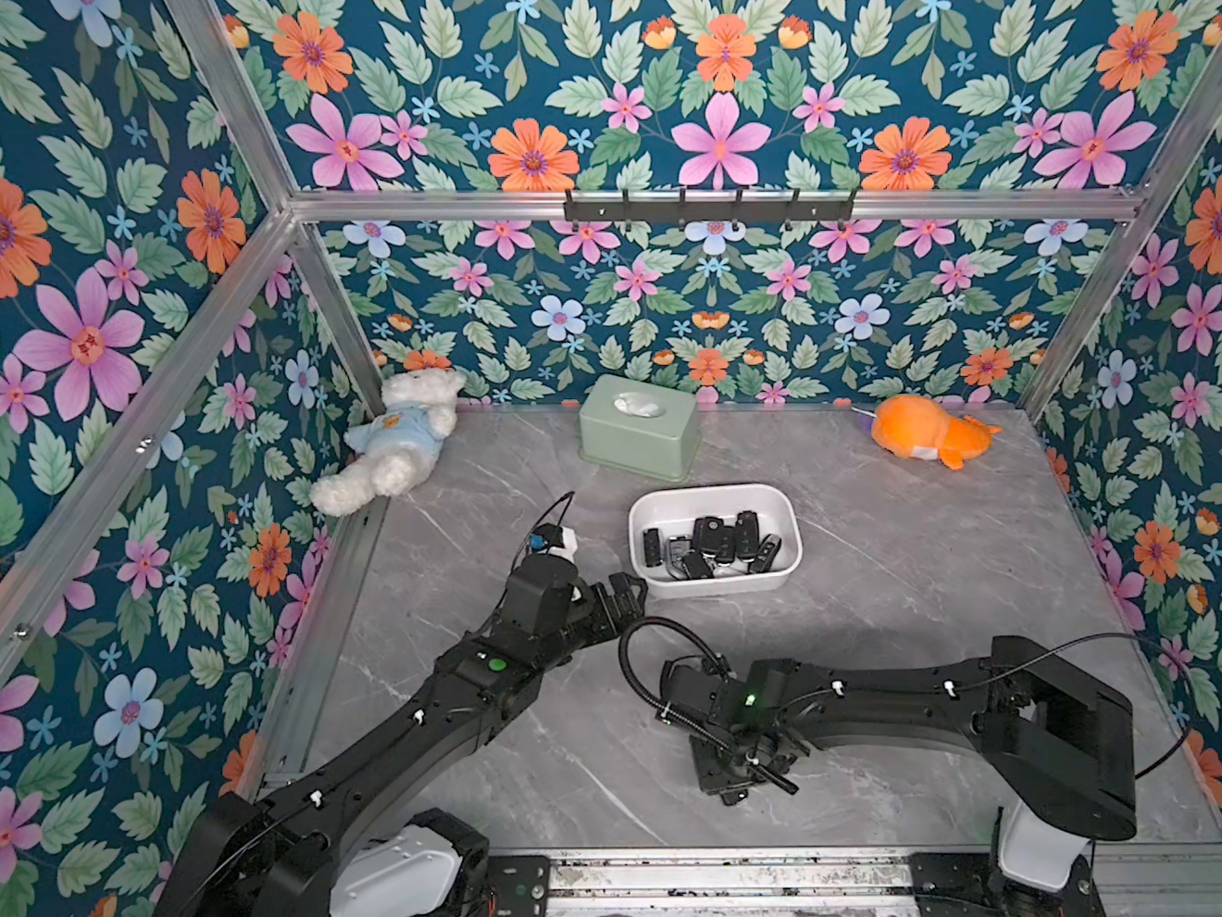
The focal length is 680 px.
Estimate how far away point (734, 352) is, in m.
1.17
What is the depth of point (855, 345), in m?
1.17
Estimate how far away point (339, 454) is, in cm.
113.7
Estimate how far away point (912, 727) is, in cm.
50.1
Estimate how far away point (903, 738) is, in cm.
51.7
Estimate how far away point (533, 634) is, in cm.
64.3
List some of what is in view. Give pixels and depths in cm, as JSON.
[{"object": "black car key", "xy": [748, 532], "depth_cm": 102.0}, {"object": "black slim car key", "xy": [767, 549], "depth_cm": 101.7}, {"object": "white storage box", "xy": [711, 538], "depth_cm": 102.1}, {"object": "black hook rail", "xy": [683, 212], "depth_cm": 93.5}, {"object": "orange plush toy", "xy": [904, 424], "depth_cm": 110.4}, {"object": "green tissue box", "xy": [647, 426], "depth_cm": 108.6}]
